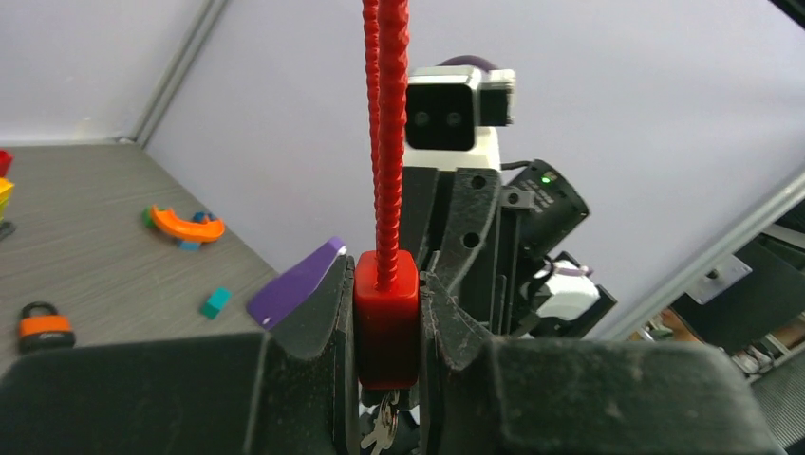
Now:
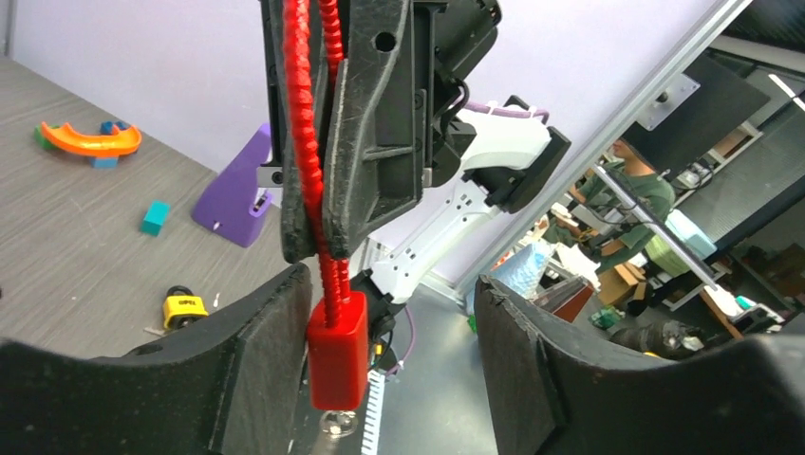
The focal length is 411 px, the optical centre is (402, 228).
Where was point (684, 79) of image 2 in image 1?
[736, 260]
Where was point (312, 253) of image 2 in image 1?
moved
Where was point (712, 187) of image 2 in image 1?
[776, 379]
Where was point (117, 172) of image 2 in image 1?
[196, 256]
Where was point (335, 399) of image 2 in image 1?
moved
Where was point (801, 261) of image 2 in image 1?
out of view
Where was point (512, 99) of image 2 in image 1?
[563, 254]
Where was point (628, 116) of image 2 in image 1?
[678, 286]
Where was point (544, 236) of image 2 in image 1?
hidden
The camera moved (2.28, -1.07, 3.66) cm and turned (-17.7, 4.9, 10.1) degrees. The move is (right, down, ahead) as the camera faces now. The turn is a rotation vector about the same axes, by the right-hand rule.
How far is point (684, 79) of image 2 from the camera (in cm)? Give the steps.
In image 1: (736, 260)
Lens distortion: small
Corrected for the turn = (736, 260) rotated by (17.7, -4.9, -10.1) degrees = (684, 78)
Shift in y = 78 - 79 = -1 px, too small to triangulate
Depth ≈ 80.6 cm
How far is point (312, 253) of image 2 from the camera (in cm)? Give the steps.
In image 1: it moved, so can't triangulate
Depth ≈ 11.2 cm
